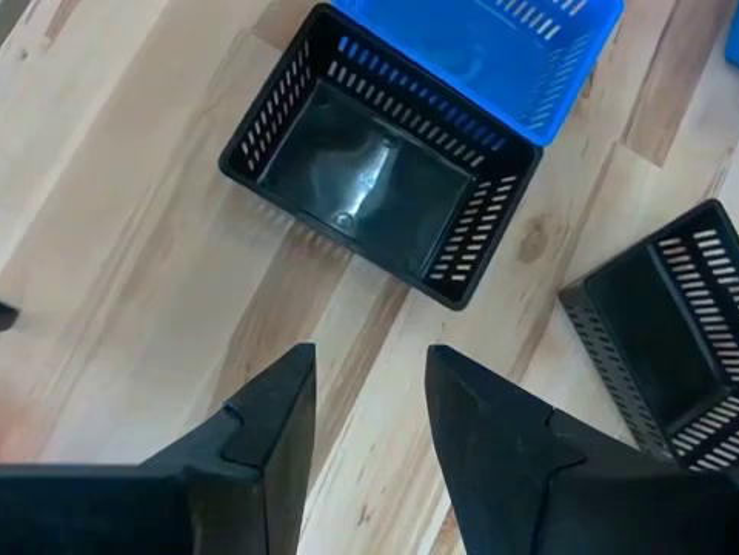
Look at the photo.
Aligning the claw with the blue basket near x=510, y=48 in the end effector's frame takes 113 millimetres right and 91 millimetres up.
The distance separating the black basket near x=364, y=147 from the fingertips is 247 millimetres.
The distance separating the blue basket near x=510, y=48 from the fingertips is 325 millimetres.
